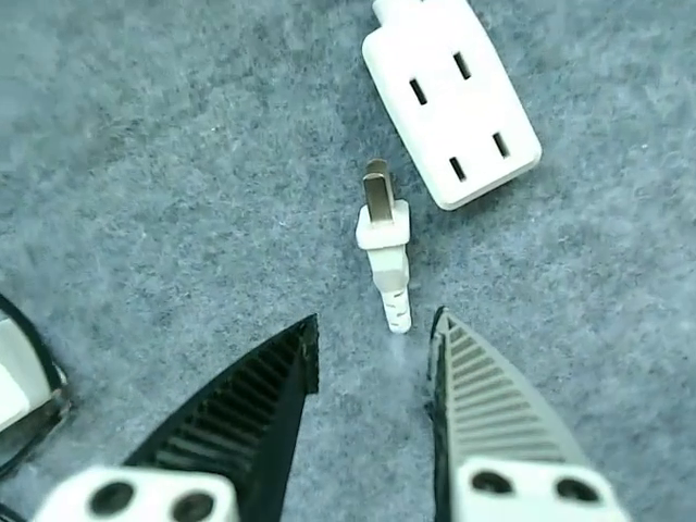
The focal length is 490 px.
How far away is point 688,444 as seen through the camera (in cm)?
17.2

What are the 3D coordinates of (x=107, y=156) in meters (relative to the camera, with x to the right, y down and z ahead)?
(-0.072, -0.031, 0.147)

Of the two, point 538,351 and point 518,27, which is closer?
point 518,27

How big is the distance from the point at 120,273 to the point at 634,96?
16.1 centimetres

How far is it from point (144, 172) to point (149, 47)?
0.035 metres

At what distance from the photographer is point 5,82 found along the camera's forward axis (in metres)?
0.141

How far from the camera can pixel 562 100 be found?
138 mm

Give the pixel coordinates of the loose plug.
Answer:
(385, 246)

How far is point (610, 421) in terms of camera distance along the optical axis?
0.171m

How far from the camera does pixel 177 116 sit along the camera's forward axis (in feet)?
0.469

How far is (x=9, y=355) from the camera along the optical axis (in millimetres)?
149

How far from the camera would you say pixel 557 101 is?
0.138m

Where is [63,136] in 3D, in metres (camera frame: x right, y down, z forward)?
(-0.084, -0.037, 0.145)

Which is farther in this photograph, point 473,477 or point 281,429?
point 281,429

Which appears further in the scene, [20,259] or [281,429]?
[20,259]

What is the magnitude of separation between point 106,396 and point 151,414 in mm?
17

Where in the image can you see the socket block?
[451, 102]

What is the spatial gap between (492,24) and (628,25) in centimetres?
3.6

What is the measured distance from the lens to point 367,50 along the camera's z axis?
121mm
